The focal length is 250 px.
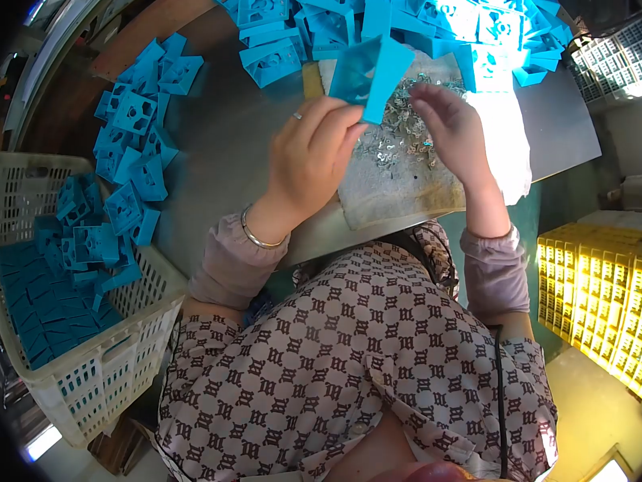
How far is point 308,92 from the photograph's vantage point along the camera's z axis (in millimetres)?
348

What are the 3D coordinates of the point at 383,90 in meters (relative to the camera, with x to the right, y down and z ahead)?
(0.051, -0.127, 0.176)

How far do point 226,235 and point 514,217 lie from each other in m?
1.363

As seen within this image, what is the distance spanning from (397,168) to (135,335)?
0.498 metres

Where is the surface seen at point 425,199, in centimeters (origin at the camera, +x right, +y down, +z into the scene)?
(16.3, -6.5, 35.9)

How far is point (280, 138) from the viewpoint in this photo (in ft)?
0.634

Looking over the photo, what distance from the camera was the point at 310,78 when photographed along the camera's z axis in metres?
0.343

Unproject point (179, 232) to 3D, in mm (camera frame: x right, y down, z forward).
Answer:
(-285, -15, 438)

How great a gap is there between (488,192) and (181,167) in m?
0.521

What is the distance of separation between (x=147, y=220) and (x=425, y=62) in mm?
590

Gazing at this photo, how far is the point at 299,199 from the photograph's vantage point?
0.212 m

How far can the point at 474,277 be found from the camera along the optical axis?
0.284 m

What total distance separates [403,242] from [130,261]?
0.560 m

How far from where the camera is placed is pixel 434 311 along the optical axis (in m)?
0.233

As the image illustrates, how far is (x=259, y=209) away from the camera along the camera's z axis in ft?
0.810

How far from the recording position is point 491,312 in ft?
0.914

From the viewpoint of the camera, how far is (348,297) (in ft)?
0.868

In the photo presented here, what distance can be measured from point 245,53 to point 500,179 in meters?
0.467
